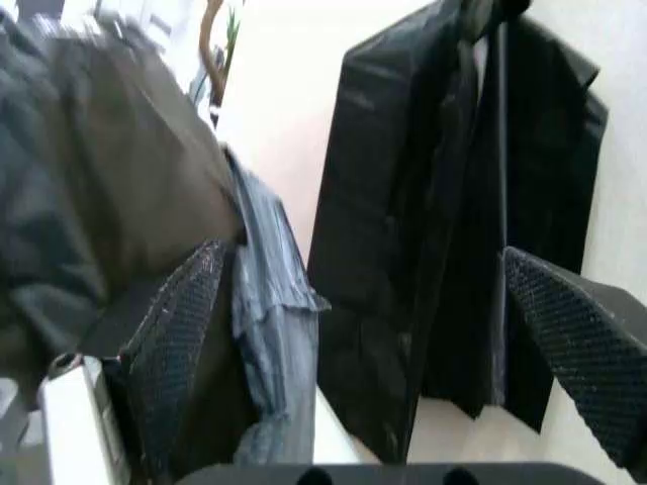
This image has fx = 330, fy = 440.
(1) Is the point at column 371, row 349 more in the foreground than the point at column 478, row 243? (Y/N)
Solution: N
(2) Is the point at column 488, row 262 more in the foreground than the point at column 383, row 188? (Y/N)
Solution: Y
(3) Can you tell how far the point at column 412, row 174 is from the camera in millimeters? Just the number.
Solution: 403
